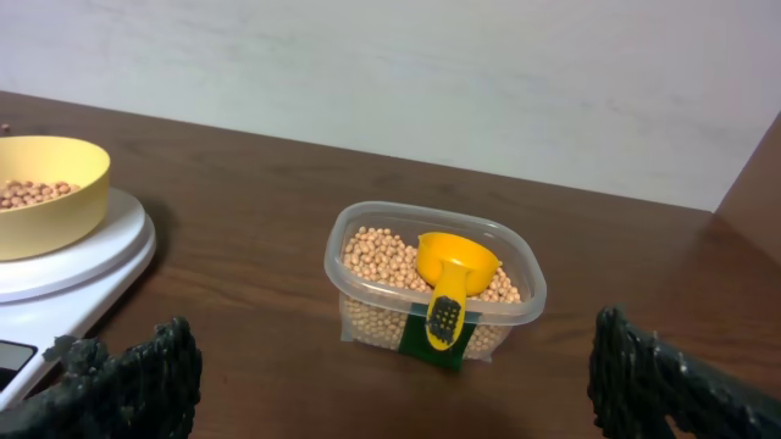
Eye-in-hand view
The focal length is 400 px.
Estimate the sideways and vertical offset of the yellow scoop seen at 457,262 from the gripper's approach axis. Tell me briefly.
It's 5.5 cm right and 9.5 cm down.
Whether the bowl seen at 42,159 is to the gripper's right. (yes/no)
No.
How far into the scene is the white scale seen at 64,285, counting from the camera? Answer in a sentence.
The white scale has a depth from the camera of 26.1 cm.
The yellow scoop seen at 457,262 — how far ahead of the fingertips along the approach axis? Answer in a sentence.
The axial distance from the jaws to the yellow scoop seen at 457,262 is 20.4 cm.
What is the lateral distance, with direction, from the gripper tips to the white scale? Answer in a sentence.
The left/right gap between the gripper fingers and the white scale measures 21.6 cm left.
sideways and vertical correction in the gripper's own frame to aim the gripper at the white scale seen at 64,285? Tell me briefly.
Move the gripper 21.6 cm left and 7.9 cm down.
